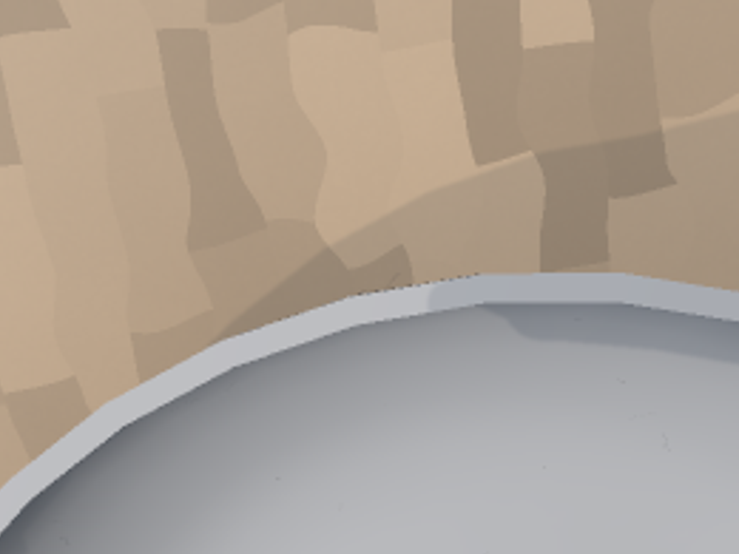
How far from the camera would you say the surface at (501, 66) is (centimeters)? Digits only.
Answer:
18.7
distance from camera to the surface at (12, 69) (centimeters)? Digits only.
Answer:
18.3
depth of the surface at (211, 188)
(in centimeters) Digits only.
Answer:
19.0
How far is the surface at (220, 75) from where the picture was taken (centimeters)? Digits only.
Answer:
18.5
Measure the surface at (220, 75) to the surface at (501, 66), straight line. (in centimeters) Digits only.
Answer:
3.1
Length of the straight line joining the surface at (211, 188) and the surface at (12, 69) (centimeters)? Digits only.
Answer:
2.6
